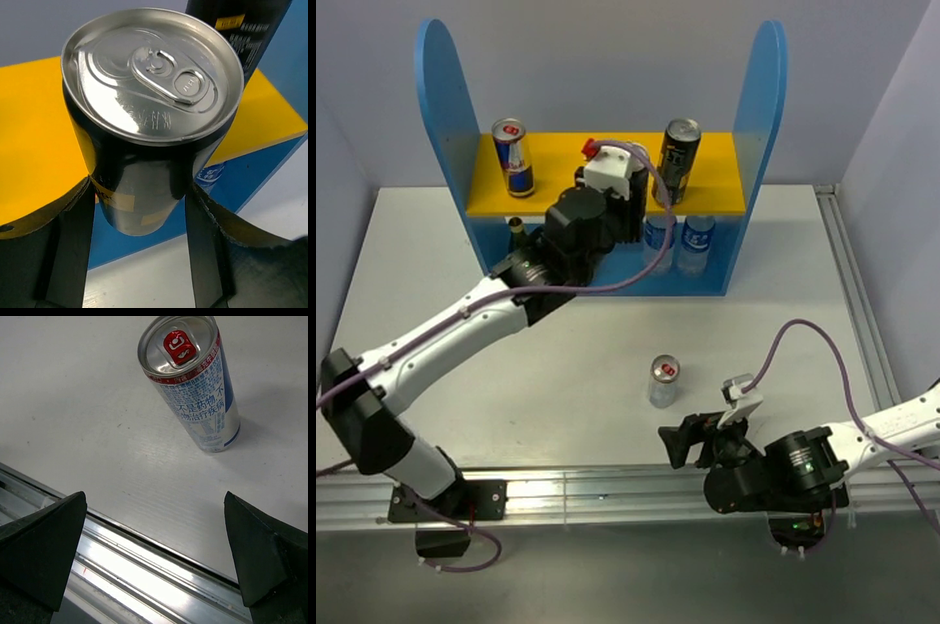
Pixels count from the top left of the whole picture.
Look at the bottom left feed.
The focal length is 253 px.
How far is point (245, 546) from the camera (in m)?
0.108
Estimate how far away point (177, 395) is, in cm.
16.6
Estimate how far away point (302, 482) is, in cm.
22.3
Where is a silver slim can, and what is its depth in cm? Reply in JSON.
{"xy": [192, 387], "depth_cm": 15.8}
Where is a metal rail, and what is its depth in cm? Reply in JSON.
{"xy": [145, 572], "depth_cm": 25.5}
